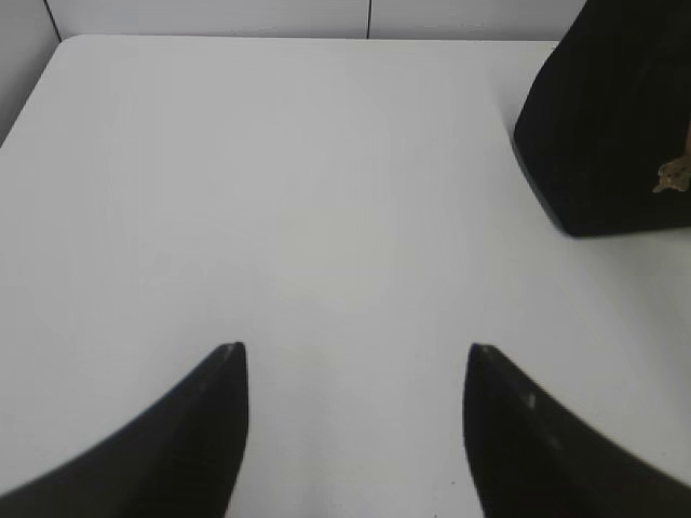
Depth-wise, of the black bag near (610, 130) and the surface at (36, 417), the nearer is the surface at (36, 417).
Relative to the camera, the surface at (678, 304) sits at a depth of 37 cm.
Along the camera's viewing axis, the surface at (678, 26) is 31 cm out.
Comparing the surface at (241, 204) and the surface at (261, 419), the more distant object is the surface at (241, 204).
By my estimate, the surface at (629, 175) is 38 cm from the camera.
The distance from the camera to the surface at (190, 49) comes out to 57 cm.
The straight-line distance between the black bag near (610, 130) and the surface at (261, 419) is 29 cm.
